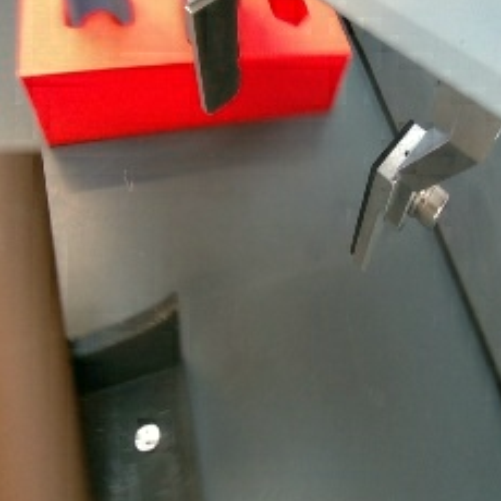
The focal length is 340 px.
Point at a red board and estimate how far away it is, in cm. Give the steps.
Location: (103, 79)
Edges: (18, 46), (347, 46)
Apparent span = 347 - 18 = 329 px
Physical span ~ 22.5 cm
Depth = focal length * physical span / apparent span = 340 * 22.5 / 329 = 23.3 cm
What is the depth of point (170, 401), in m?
0.187
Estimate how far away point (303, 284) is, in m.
0.239
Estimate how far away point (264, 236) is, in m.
0.247
